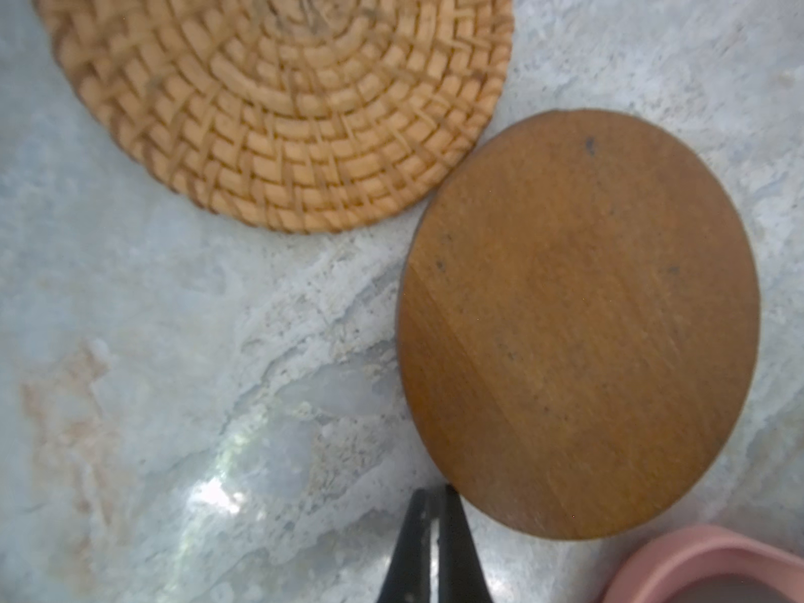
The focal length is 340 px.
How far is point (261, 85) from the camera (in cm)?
7.8
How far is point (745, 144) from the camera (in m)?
0.106
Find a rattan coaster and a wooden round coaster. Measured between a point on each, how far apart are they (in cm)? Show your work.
Rattan coaster: pixel (303, 112), depth: about 7.9 cm
Wooden round coaster: pixel (576, 326), depth: about 8.7 cm
Difference across the image: about 8.2 cm
Depth difference = 8.7 - 7.9 = 0.8 cm
Straight-line distance = sqrt(difference across the image^2 + depth difference^2) = sqrt(8.2^2 + 0.8^2) = 8.2 cm
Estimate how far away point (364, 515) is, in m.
0.093
